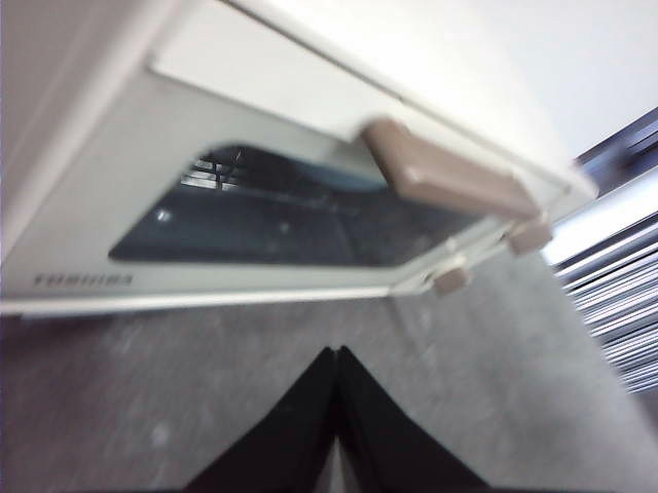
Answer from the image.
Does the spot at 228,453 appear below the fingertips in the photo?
Yes.

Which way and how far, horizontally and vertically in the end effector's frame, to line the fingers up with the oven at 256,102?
Left 2 cm, then up 6 cm.

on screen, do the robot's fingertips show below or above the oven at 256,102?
Below.

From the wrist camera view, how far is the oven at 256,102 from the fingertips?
About 7 cm.

